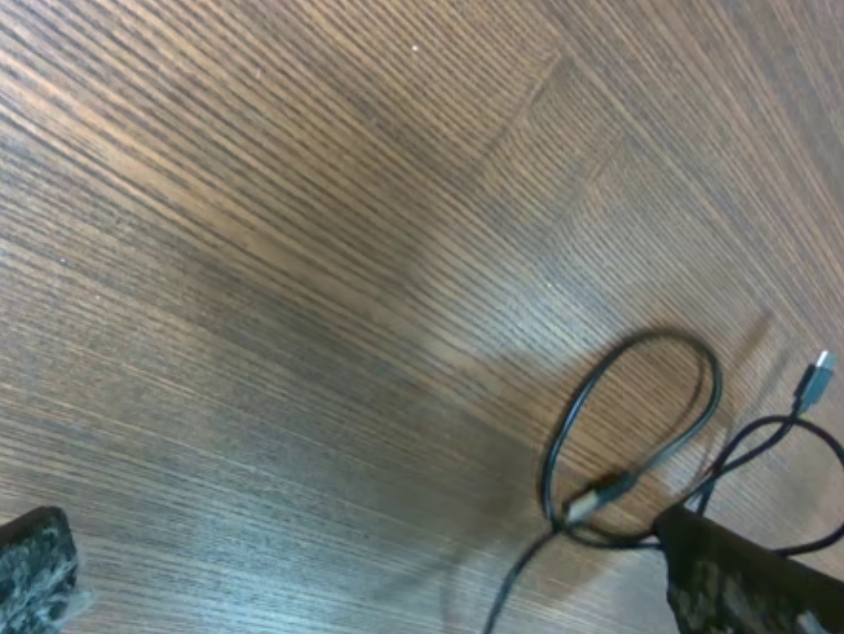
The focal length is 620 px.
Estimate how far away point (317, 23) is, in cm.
14.5
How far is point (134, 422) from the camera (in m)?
0.162
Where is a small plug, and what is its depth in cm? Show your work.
Pixel: (812, 382)
Opposite edges: (799, 413), (829, 353)
Apparent size = sqrt((829 - 799)**2 + (413 - 353)**2) = 67 px
Actual size ~ 3.2 cm
Distance = focal length * actual size / apparent size = 620 * 3.2 / 67 = 29.6 cm
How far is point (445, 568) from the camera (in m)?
0.236
